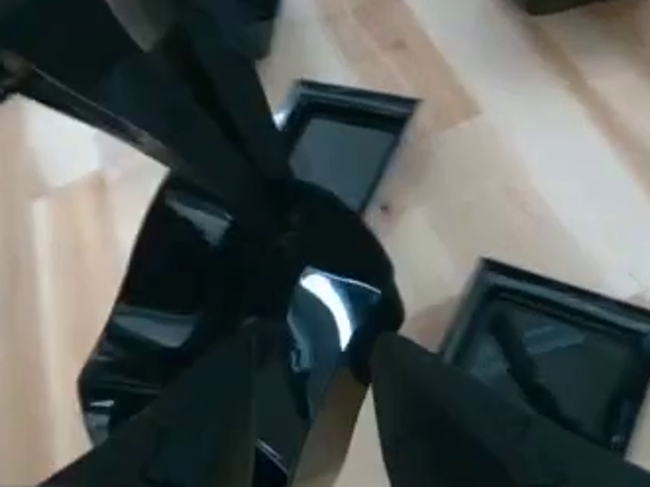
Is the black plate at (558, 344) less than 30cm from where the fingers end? yes
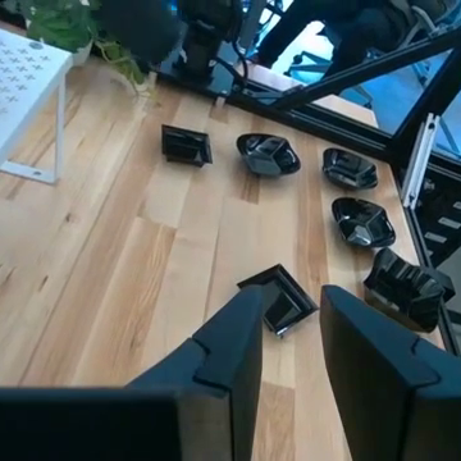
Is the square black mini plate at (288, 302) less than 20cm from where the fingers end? no
